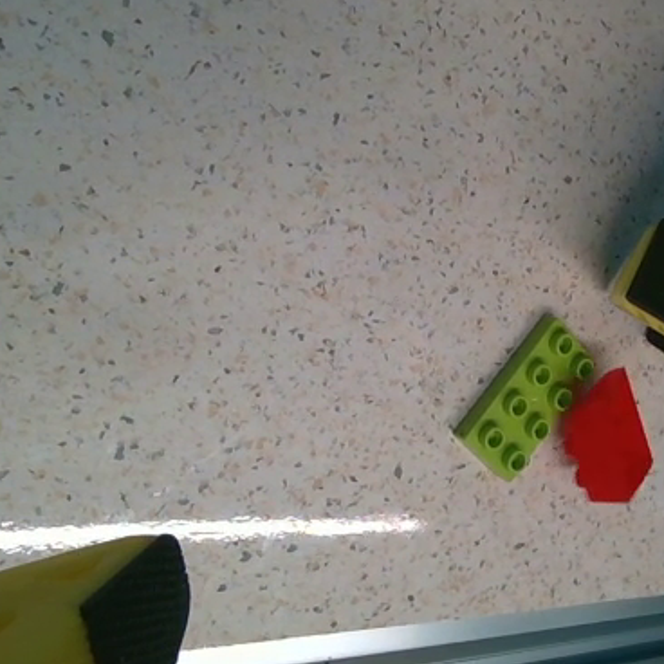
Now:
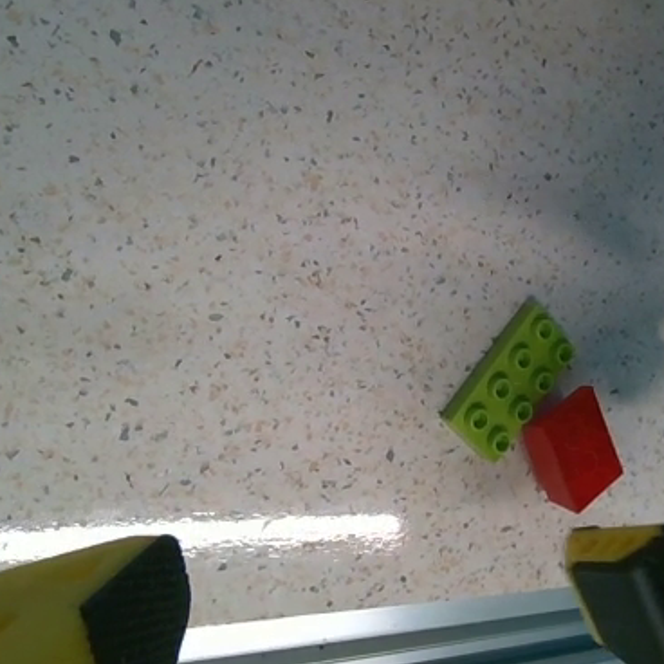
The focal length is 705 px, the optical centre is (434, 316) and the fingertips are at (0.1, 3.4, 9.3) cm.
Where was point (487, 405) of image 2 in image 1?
[502, 423]
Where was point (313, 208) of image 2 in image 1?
[317, 215]
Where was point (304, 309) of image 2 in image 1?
[308, 321]
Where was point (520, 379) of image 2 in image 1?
[538, 396]
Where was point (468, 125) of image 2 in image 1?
[483, 126]
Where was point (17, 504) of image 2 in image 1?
[7, 525]
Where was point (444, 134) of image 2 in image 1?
[458, 136]
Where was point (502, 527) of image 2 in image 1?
[515, 544]
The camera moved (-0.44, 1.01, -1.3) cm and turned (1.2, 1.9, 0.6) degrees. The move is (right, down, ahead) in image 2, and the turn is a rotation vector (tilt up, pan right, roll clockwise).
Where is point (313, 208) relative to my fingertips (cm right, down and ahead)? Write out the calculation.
Match in image 1: (317, 215)
Lens distortion: small
With the camera's turn undone = (317, 215) rotated by (-1.2, -1.9, -0.6) degrees = (292, 231)
Parallax in y = 231 − 208 = 23 px
Pixels from centre = 231 − 316 = -85 px
Depth = (focal length × move down − pixels from centre × move ahead) ÷ parallax = (705 × 1.01 − (-85) × (-1.3)) ÷ 23 = (712.05 − 110.5) ÷ 23 = 601.55 ÷ 23 = 26.2 cm
Right of the camera = (x − centre x) × depth ÷ focal length = (313 − 434) × 26.2 ÷ 705 = -4.5 cm
Down from the camera = (y − centre y) × depth ÷ focal length = (208 − 316) × 26.2 ÷ 705 = -4.0 cm
Offset = (right, down, depth) − fingertips = (-4.5, -4.0, 26.2) − (0.1, 3.4, 9.3) = (-4.6, -7.4, 16.9) cm
Between the fingers? no
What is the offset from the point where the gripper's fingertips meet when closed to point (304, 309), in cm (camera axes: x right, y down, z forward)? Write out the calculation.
Match in image 1: (308, 321)
Lens distortion: small
With the camera's turn undone = (308, 321) rotated by (-1.2, -1.9, -0.6) degrees = (284, 337)
Parallax in y = 337 − 309 = 28 px
Pixels from centre = 337 − 316 = 21 px
Depth = (focal length × move down − pixels from centre × move ahead) ÷ parallax = (705 × 1.01 − 21 × (-1.3)) ÷ 28 = (712.05 − (-27.3)) ÷ 28 = 739.35 ÷ 28 = 26.4 cm
Right of the camera = (x − centre x) × depth ÷ focal length = (304 − 434) × 26.4 ÷ 705 = -4.9 cm
Down from the camera = (y − centre y) × depth ÷ focal length = (309 − 316) × 26.4 ÷ 705 = -0.3 cm
Offset = (right, down, depth) − fingertips = (-4.9, -0.3, 26.4) − (0.1, 3.4, 9.3) = (-5.0, -3.7, 17.1) cm
Between the fingers? no
